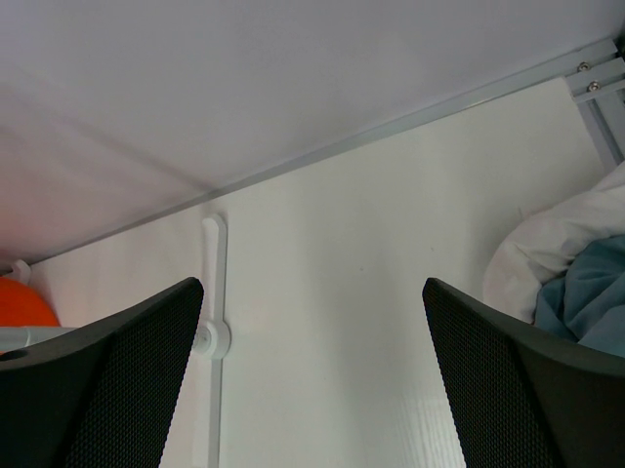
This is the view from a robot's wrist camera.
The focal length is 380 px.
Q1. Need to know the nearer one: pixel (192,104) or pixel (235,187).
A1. pixel (192,104)

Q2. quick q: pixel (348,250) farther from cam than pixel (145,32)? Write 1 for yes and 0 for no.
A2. 1

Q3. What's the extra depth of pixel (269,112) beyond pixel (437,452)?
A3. 7.7 cm

